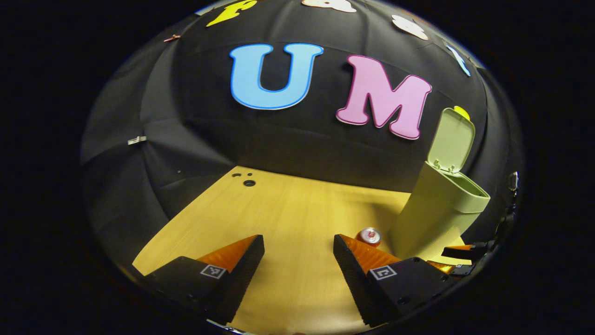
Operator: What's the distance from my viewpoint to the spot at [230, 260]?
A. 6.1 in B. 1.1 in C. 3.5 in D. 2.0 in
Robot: C.
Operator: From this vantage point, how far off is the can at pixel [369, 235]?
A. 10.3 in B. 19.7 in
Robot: A.
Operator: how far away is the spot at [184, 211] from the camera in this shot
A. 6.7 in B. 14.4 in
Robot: B.
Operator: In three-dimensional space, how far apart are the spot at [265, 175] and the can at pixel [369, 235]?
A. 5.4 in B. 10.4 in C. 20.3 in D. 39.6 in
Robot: C.
